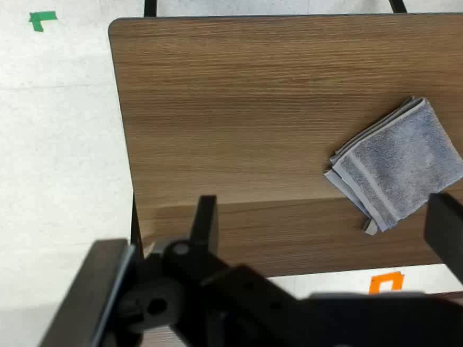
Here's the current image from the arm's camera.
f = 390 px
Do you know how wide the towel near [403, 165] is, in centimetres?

18.6 centimetres.

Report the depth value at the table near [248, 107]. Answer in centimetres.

56.9 centimetres.

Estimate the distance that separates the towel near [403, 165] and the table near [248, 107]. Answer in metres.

0.275 metres.

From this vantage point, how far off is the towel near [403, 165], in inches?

25.0 inches.

